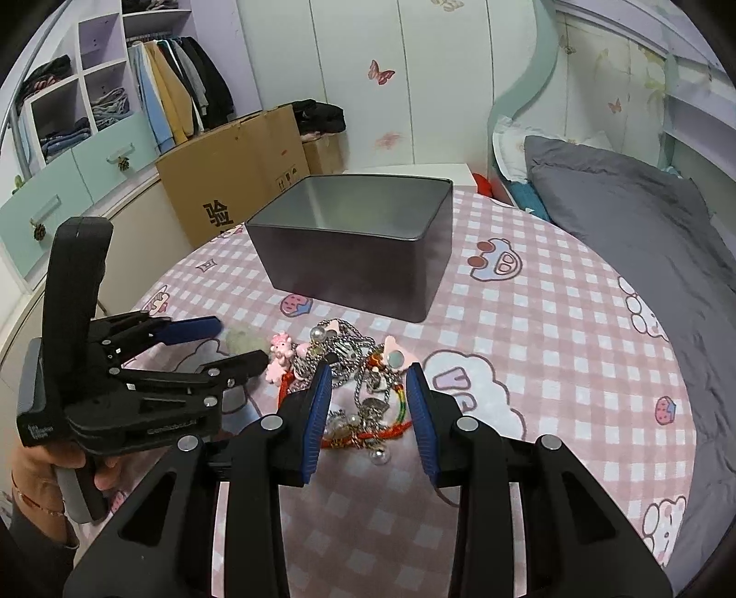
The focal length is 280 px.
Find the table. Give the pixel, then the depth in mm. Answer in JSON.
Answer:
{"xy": [543, 322], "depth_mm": 175}

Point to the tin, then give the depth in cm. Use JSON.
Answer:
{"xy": [354, 248], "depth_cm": 17.0}

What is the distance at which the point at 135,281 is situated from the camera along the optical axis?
0.733 meters

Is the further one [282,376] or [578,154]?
[578,154]

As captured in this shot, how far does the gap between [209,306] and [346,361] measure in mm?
157

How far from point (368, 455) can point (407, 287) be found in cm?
10.1

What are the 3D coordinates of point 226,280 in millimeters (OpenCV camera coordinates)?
(-144, -19, 269)

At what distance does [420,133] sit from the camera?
1.183 meters

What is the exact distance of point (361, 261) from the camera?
0.176m

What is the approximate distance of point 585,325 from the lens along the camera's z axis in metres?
0.164

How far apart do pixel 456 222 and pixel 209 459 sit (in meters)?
0.282

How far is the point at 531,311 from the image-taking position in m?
0.183

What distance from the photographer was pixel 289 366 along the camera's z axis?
0.585 feet

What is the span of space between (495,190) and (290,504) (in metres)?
1.326

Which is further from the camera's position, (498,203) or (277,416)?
(498,203)

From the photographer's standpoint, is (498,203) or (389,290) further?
(498,203)

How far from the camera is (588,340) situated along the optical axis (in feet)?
0.510

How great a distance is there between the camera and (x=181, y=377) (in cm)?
11.9

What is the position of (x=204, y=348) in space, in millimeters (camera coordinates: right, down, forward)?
(-135, 40, 207)
